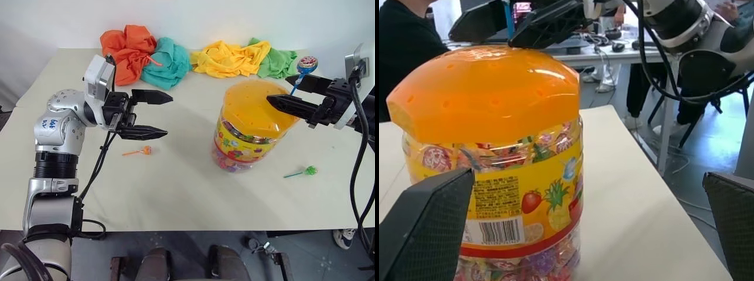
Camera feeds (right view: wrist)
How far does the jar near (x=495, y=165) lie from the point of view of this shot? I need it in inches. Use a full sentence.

The distance between the lens and the jar near (x=495, y=165) is 8.4 inches.

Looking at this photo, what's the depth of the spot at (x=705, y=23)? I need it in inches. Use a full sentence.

The camera is separated from the spot at (x=705, y=23) by 15.1 inches.

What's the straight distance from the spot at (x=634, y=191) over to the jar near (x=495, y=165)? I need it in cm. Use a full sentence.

distance from the spot at (x=634, y=191) to the jar near (x=495, y=165) is roughly 29.3 centimeters

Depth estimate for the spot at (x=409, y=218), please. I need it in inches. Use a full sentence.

The spot at (x=409, y=218) sits 2.6 inches from the camera.

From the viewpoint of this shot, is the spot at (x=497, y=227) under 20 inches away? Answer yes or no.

yes

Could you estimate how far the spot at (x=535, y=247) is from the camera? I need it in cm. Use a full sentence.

The spot at (x=535, y=247) lies at roughly 25.2 centimeters from the camera.

